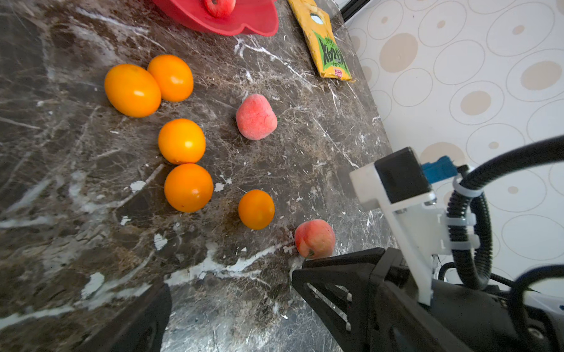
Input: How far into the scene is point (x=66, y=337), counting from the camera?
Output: about 103 mm
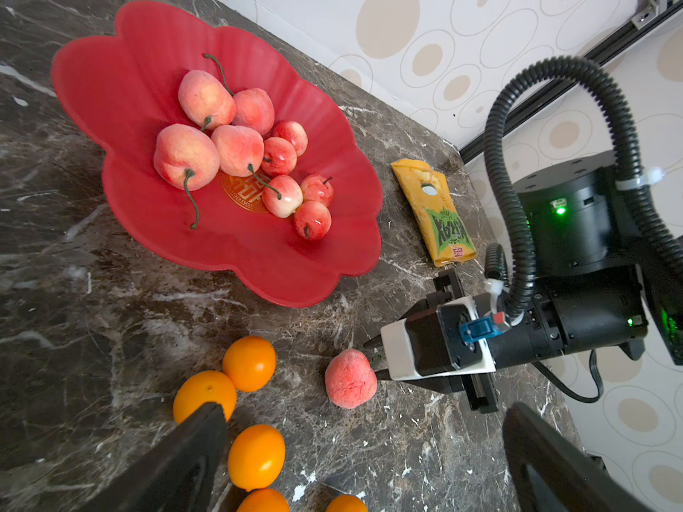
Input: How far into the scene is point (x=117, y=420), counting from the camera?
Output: about 166 mm
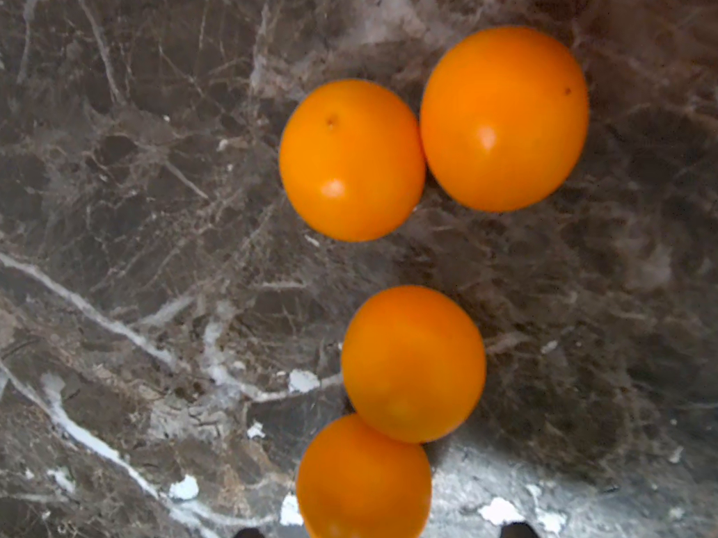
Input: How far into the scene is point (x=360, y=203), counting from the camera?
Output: about 98 mm
